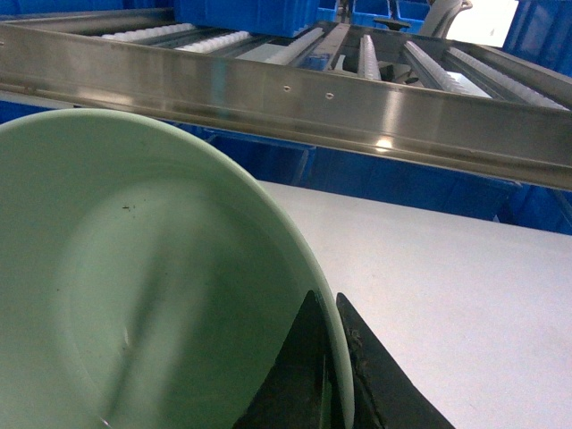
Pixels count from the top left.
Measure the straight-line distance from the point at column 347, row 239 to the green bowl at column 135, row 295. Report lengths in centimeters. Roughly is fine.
Roughly 40 cm.
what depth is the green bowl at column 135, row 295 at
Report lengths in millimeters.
123 mm.
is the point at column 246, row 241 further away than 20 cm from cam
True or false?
false
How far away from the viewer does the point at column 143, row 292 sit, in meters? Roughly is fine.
0.12 m from the camera.
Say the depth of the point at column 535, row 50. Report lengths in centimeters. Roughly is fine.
Estimated at 95 cm.
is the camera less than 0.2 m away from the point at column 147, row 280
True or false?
true
